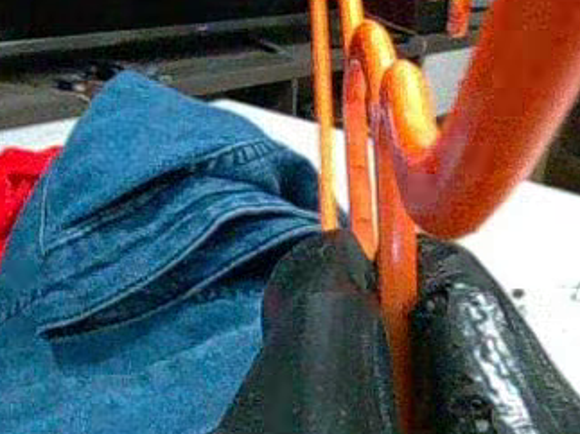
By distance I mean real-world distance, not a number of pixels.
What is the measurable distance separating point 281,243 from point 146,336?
0.074m

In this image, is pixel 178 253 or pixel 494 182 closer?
pixel 494 182

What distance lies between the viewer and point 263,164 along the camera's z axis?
0.359m

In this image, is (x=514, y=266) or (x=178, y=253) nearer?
(x=178, y=253)

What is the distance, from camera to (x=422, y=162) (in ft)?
0.203

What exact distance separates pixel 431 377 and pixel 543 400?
11mm

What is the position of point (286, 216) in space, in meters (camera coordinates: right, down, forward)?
(-0.002, -0.001, 0.354)

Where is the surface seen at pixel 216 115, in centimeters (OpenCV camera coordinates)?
(-3.7, -5.2, 37.4)

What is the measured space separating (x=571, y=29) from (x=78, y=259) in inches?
10.84

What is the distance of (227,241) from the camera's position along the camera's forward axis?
339 mm

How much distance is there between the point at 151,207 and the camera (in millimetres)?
324

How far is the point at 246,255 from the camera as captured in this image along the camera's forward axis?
1.110ft

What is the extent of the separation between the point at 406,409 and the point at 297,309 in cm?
1.5

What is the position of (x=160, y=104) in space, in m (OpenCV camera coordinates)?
(-0.065, -0.057, 0.371)

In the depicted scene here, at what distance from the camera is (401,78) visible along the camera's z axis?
7.3 cm

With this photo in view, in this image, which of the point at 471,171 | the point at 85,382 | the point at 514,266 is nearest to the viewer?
the point at 471,171

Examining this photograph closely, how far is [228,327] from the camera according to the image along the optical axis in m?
0.328

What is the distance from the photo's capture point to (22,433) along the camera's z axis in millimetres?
283

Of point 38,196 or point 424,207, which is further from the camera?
point 38,196

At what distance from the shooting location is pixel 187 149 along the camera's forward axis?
32.8cm

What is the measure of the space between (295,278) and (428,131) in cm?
2.3

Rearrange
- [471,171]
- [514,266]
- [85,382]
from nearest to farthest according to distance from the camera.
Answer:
1. [471,171]
2. [85,382]
3. [514,266]
